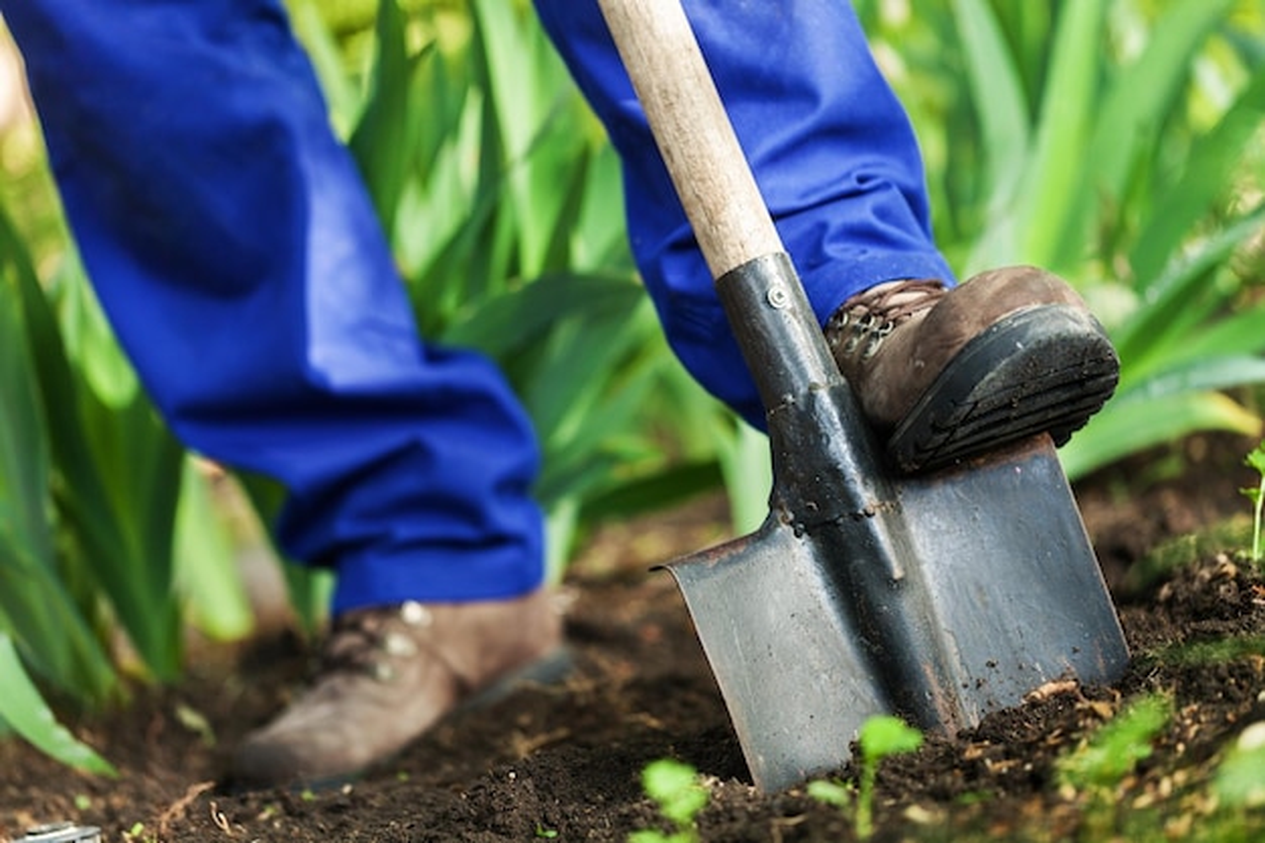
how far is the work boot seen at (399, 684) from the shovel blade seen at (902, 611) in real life Roughly 473 millimetres.
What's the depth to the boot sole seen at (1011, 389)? The depth is 1130 millimetres.
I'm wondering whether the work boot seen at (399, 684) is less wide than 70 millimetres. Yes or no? No.
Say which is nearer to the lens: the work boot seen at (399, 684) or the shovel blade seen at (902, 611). I'd say the shovel blade.
